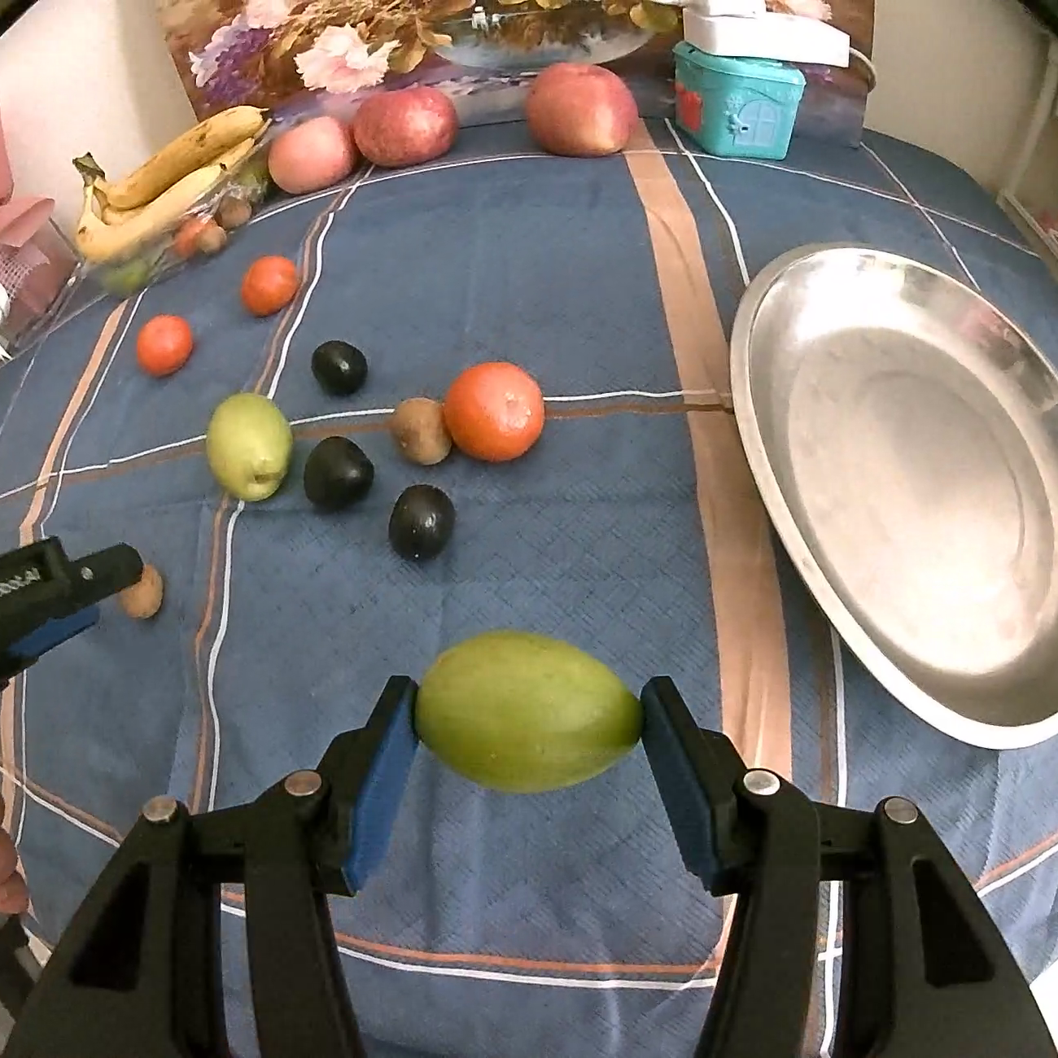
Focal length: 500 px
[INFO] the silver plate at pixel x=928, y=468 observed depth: 16.3 cm
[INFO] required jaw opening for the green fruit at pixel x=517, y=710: 5.0 cm
